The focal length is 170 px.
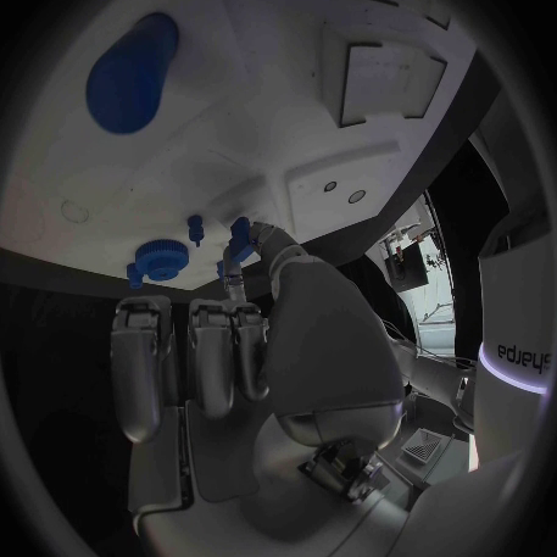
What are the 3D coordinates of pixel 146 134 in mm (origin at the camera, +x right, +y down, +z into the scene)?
(-60, -55, 49)

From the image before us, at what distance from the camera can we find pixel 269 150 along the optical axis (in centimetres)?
9.8

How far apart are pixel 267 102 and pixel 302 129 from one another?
0.030 meters

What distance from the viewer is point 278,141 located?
0.309 feet

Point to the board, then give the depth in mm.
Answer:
(224,138), 79 mm

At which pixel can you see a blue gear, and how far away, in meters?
(161,258), 0.141 meters

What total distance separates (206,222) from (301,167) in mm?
95

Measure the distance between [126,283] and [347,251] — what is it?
53.0 centimetres

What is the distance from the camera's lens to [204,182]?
10.2 centimetres

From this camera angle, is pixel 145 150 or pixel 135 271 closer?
pixel 145 150

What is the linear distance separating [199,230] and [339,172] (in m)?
0.130

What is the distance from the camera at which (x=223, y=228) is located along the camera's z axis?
0.539 feet

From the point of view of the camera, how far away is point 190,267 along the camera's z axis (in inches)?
8.62

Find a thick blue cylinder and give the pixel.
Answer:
[131, 71]

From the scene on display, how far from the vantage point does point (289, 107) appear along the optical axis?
2.91 inches

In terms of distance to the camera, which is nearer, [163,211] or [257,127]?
[257,127]

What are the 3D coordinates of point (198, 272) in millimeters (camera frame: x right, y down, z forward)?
(-130, -8, 244)

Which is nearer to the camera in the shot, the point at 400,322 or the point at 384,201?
the point at 384,201

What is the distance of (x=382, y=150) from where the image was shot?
11.3 cm

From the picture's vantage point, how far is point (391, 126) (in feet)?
0.302
